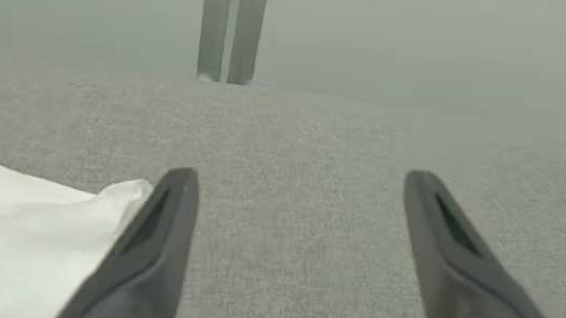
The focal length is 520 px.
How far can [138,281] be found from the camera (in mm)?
77

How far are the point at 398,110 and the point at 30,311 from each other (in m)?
0.327

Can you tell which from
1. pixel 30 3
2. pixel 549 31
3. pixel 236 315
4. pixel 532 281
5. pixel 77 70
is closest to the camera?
pixel 236 315

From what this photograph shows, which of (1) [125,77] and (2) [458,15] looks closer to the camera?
(1) [125,77]

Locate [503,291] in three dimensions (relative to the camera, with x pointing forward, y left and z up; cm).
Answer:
(7.4, -3.2, -1.9)

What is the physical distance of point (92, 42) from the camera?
68.8cm

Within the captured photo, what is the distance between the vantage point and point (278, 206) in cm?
29.3

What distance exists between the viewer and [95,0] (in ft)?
2.162

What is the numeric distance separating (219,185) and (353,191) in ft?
0.268

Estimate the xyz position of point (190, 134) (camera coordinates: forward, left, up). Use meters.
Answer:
(0.342, 0.060, 0.016)

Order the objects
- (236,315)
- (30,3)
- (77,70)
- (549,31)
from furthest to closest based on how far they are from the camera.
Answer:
(549,31), (30,3), (77,70), (236,315)

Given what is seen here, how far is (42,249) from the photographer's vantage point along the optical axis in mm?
227

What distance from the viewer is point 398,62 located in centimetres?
75.8

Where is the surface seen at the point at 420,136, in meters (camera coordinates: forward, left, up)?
(0.403, -0.107, 0.018)

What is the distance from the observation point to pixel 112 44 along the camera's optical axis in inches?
27.30

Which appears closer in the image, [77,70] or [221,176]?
[221,176]

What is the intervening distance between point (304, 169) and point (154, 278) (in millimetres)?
254

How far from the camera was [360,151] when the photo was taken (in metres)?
0.365

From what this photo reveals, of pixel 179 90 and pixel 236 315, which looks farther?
pixel 179 90

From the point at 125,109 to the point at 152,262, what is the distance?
296 mm

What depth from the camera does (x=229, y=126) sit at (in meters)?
0.362

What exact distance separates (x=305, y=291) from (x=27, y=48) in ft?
1.945

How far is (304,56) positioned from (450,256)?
2.222 ft
